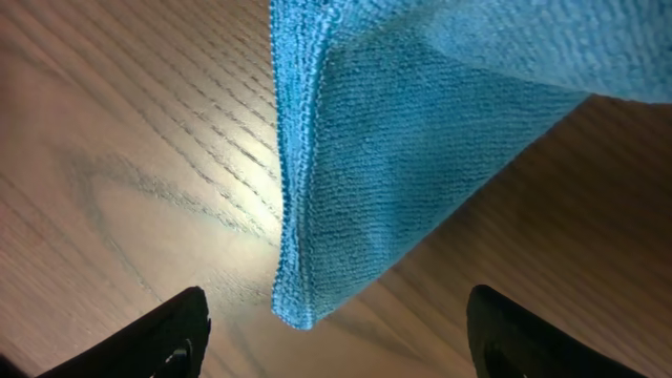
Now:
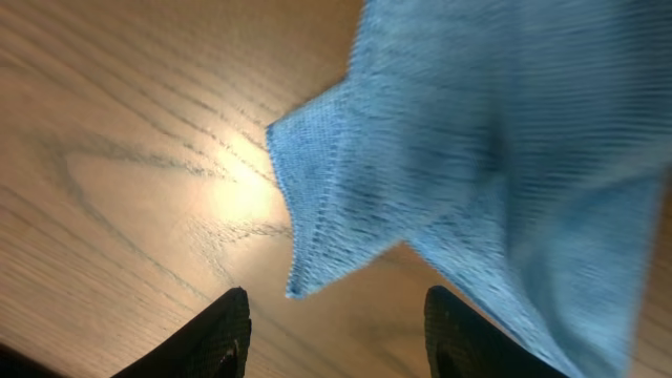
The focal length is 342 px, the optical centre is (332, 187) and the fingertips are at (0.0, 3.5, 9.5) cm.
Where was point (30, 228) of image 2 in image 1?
[42, 242]
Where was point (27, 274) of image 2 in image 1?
[30, 286]
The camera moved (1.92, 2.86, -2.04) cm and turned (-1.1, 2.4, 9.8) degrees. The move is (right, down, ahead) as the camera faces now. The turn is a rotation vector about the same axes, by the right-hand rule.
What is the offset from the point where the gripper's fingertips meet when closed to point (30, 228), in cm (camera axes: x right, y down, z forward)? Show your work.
Same point in image 1: (42, 242)
Lens distortion: small
With the camera's turn undone = (42, 242) rotated by (1.1, -2.4, -9.8) degrees = (32, 289)
Parallax in y = 289 - 228 = 61 px
Pixels from centre = 289 - 187 = 102 px
Depth = (focal length * move down - pixels from centre * move ahead) / parallax = (342 * 2.86 - 102 * (-2.04)) / 61 = (978.12 - (-208.08)) / 61 = 1186.2 / 61 = 19.4 cm
Right of the camera ≈ -17.4 cm
Down from the camera ≈ 2.4 cm
Offset = (right, down, depth) - fingertips = (-17.4, 2.4, 19.4) - (0.0, 3.5, 9.5) = (-17.4, -1.1, 9.9) cm
Between the fingers? no
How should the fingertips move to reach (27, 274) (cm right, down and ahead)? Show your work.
Same point in image 1: (30, 286)
Lens distortion: small
With the camera's turn undone = (30, 286) rotated by (1.1, -2.4, -9.8) degrees = (28, 335)
Parallax in y = 335 - 274 = 61 px
Pixels from centre = 335 - 187 = 148 px
Depth = (focal length * move down - pixels from centre * move ahead) / parallax = (342 * 2.86 - 148 * (-2.04)) / 61 = (978.12 - (-301.92)) / 61 = 1280.04 / 61 = 21.0 cm
Right of the camera ≈ -19.0 cm
Down from the camera ≈ 5.4 cm
Offset = (right, down, depth) - fingertips = (-19.0, 5.4, 21.0) - (0.0, 3.5, 9.5) = (-19.0, 1.9, 11.5) cm
Between the fingers? no
